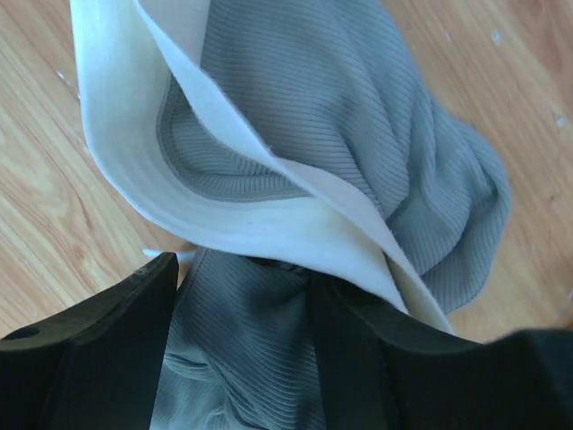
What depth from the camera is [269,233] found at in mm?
117

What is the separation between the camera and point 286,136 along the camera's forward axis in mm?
131

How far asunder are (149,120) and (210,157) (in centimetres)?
2.3

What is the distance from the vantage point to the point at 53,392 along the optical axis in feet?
0.189

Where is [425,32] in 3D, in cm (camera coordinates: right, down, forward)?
(4.8, -6.3, 13.7)

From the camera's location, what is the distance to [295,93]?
130 millimetres

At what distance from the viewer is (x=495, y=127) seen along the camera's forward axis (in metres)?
0.146

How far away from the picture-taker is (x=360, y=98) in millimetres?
130

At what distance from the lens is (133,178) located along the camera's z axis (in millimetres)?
121

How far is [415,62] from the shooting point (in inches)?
5.46

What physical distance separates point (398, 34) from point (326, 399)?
0.119 metres

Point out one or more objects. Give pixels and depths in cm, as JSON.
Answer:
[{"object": "grey underwear", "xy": [382, 116], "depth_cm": 13.1}]

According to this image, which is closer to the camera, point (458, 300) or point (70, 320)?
point (70, 320)

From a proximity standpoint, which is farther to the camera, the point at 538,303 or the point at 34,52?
the point at 538,303

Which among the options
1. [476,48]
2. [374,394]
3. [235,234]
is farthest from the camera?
[476,48]

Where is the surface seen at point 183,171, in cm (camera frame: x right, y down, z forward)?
(-3.6, -1.5, 13.1)

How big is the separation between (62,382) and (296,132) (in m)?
0.098

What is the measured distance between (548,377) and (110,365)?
79mm
